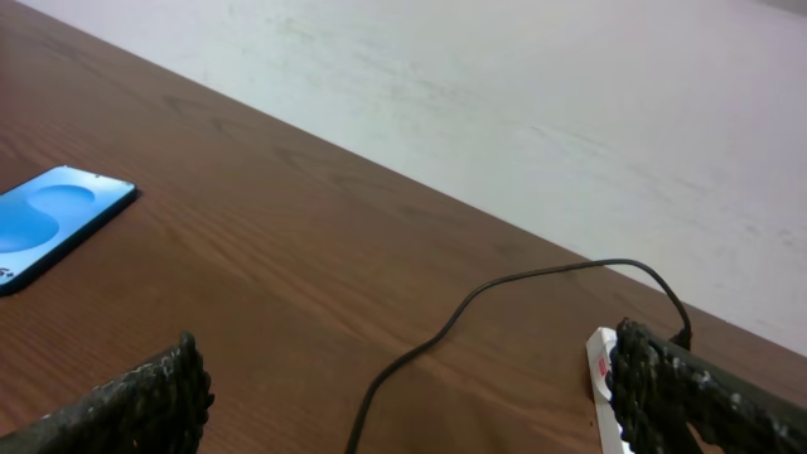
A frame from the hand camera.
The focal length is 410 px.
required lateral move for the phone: Left.
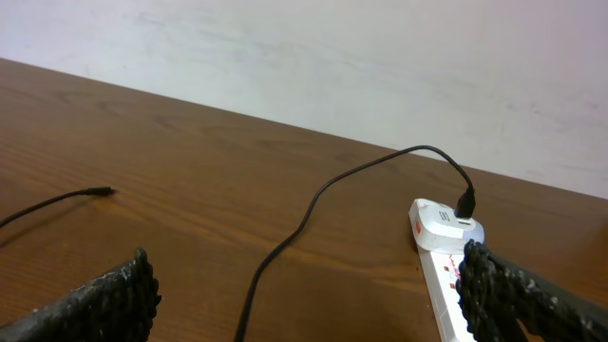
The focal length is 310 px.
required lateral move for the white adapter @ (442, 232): Right.
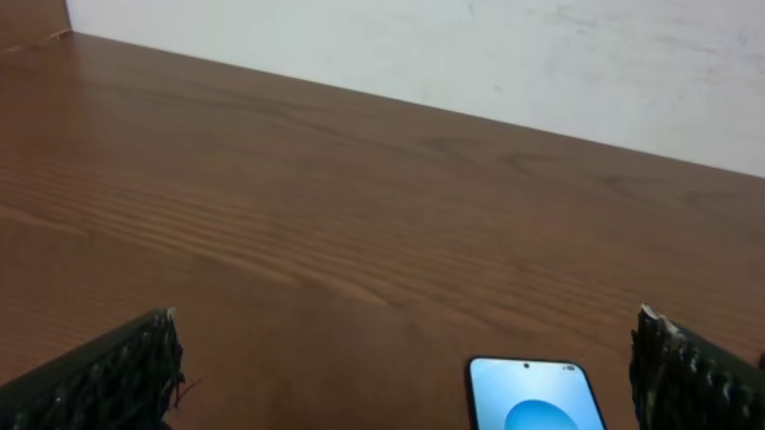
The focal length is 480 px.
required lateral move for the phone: Right.
